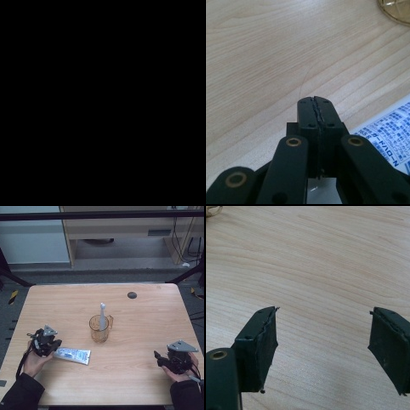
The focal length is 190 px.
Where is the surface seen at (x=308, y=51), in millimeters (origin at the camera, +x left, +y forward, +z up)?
(0, 166, 45)

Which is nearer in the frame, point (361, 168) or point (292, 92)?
point (361, 168)

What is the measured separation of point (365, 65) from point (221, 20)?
147 millimetres

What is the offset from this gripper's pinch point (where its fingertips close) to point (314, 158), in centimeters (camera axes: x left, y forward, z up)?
(-0.2, -3.5, -1.6)

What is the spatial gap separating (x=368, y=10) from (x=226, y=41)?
141mm

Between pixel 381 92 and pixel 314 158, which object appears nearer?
pixel 314 158

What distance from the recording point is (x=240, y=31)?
0.572 feet

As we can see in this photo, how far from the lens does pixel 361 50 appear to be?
16.7 centimetres

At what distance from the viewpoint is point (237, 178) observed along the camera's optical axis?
0.056 metres

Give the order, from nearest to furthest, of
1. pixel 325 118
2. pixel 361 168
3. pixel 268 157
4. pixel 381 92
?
pixel 361 168 → pixel 325 118 → pixel 268 157 → pixel 381 92

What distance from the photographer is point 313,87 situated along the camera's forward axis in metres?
0.152

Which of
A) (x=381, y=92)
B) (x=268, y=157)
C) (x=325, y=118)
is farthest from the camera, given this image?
(x=381, y=92)

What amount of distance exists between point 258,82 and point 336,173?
0.337 feet

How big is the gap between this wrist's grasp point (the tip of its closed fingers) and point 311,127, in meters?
0.033

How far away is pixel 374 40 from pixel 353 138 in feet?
0.416

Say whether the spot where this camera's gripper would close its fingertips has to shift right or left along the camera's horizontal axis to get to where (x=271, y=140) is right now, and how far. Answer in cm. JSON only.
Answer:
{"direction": "left", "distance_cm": 2.8}

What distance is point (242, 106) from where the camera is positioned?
0.145 metres

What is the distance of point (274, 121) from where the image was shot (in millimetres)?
141

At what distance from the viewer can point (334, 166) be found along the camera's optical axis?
7.9 centimetres

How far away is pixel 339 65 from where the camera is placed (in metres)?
0.161

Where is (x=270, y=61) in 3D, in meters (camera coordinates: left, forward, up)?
(0.034, 0.161, 0.036)

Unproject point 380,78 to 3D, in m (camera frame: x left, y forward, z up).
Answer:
(-0.059, 0.156, 0.019)

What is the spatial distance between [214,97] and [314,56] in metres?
0.092

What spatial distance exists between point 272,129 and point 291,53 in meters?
0.071

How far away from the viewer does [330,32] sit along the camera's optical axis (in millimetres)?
174

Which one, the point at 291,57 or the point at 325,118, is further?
the point at 291,57

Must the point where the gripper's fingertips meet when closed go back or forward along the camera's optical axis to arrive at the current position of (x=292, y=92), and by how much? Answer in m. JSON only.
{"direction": "forward", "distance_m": 0.037}
